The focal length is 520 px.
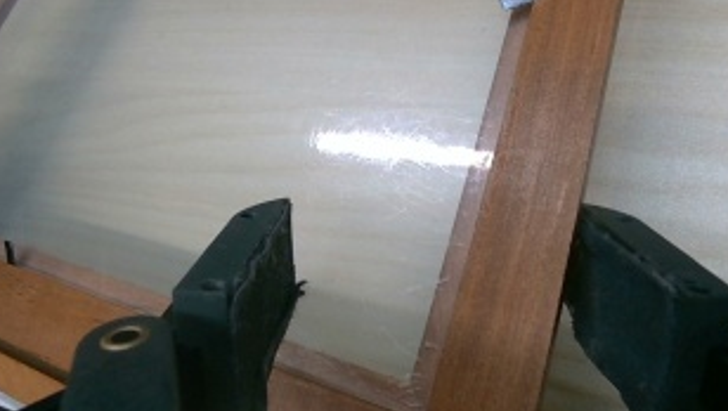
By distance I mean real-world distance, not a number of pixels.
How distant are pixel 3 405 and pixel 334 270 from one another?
86 millimetres

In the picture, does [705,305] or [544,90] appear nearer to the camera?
[705,305]

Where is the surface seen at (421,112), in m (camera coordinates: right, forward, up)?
(0.019, 0.169, 0.031)

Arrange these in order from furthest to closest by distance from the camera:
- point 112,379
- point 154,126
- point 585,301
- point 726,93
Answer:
point 154,126 > point 726,93 > point 585,301 > point 112,379

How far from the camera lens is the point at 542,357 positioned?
0.077m

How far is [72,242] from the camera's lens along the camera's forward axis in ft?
0.696

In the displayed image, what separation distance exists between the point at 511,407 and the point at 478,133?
9.8 cm

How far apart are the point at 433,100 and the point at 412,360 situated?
83 millimetres

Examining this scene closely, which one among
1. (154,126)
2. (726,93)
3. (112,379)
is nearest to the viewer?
(112,379)

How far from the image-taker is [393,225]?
15.8 centimetres

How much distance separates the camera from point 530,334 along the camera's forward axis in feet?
0.258

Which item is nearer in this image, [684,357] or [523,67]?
[684,357]

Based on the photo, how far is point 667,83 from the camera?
14.1 cm

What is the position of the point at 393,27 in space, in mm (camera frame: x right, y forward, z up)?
(11, 187, 65)

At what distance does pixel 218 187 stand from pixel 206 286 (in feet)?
0.422

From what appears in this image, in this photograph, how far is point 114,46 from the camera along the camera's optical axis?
0.251 metres

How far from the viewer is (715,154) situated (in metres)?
0.129

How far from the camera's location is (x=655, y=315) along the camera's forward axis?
0.220 feet

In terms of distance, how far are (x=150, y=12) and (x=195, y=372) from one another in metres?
0.229

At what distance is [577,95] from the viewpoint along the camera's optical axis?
0.290ft

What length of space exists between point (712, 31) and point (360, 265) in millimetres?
122

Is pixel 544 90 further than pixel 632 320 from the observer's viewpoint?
Yes

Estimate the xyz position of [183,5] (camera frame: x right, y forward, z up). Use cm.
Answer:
(-8.4, 24.2, 9.3)
